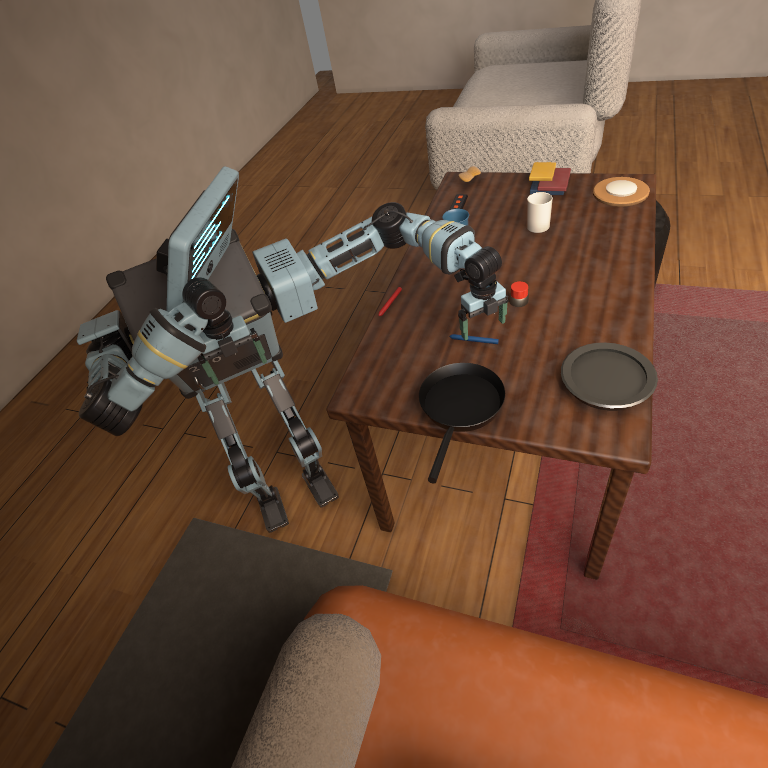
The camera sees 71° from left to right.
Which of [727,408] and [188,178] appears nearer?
[727,408]

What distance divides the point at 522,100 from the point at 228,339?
2962 millimetres

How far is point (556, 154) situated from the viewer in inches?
116.84

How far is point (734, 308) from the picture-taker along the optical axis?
263.6cm

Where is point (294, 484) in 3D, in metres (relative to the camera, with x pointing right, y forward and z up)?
(-0.389, 2.344, -0.437)

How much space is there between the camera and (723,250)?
2.970 meters

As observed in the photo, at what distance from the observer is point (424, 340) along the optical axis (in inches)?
65.50

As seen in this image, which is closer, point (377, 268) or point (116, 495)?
point (116, 495)

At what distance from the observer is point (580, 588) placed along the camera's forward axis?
1.843 metres

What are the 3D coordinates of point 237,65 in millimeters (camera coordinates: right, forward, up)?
(-1205, 4433, 2620)

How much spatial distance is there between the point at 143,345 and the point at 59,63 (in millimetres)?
2913

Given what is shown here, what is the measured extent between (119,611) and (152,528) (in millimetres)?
347

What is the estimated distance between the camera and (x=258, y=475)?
186.4 cm

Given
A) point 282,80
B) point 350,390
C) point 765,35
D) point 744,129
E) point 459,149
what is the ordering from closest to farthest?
point 350,390, point 459,149, point 744,129, point 765,35, point 282,80

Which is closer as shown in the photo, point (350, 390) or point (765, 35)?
point (350, 390)

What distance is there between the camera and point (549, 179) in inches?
83.10

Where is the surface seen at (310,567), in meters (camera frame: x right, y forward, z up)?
(-0.280, 2.052, -0.699)

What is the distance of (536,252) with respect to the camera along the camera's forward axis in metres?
1.882

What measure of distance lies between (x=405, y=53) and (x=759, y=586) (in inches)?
202.12

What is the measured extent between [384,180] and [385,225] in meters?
2.900

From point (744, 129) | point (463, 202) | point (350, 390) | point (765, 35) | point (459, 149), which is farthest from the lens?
point (765, 35)

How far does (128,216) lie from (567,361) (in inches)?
127.92

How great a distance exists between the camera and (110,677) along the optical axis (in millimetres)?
1886
